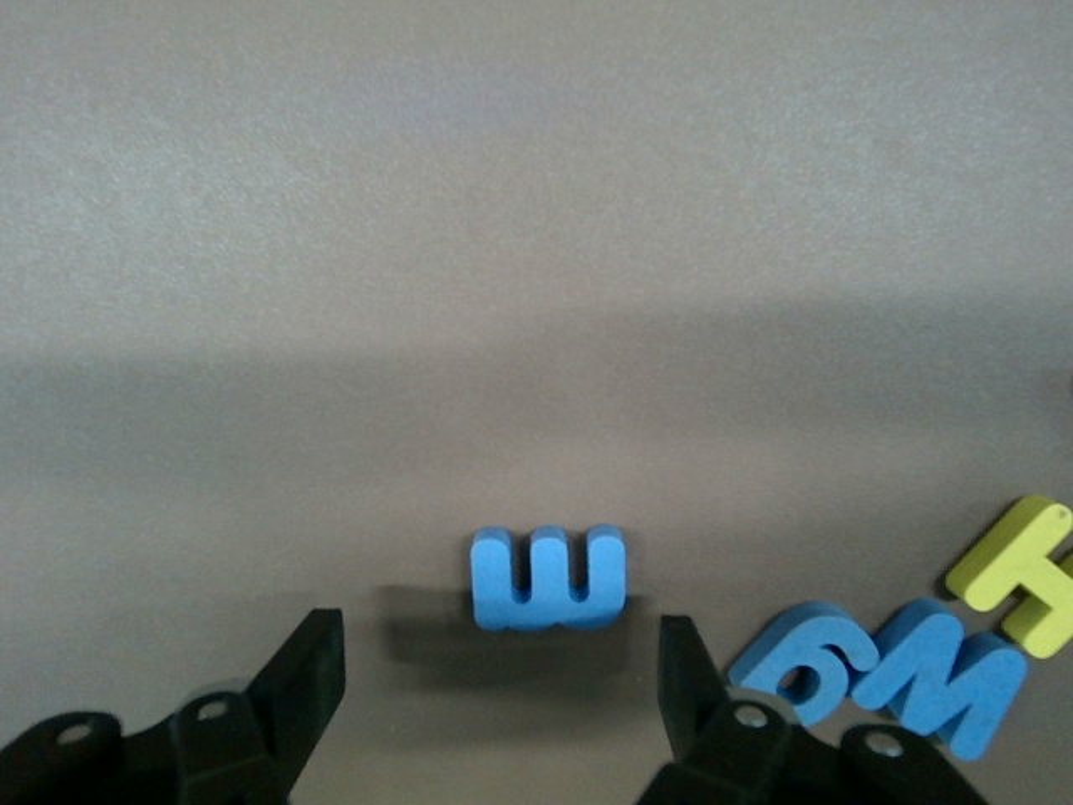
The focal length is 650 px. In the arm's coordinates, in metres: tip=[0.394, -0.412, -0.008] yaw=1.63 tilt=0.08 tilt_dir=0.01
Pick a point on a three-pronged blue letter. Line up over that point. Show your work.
Three-pronged blue letter: pixel (549, 579)
Going straight down, the gripper lands at: (501, 652)
Gap right in the picture: about 0.012 m
Gap up in the picture: about 0.022 m
Picture right, in the arm's axes = (cos(yaw), sin(yaw)) = (cos(1.63), sin(1.63)) = (-0.059, 0.998)
Picture up, in the arm's axes = (-sin(yaw), cos(yaw)) = (-0.998, -0.059)
Move = gap right * picture right + gap up * picture up = 0.012 * (-0.059, 0.998) + 0.022 * (-0.998, -0.059) = (-0.023, 0.011) m
Goal = tip + move = (0.394, -0.412) + (-0.023, 0.011) = (0.371, -0.401) m
Distance to move = sqrt((-0.023)^2 + 0.011^2) = 0.025 m
Lined up before the move (within 0.02 m)? 0.025 >= 0.02, so no
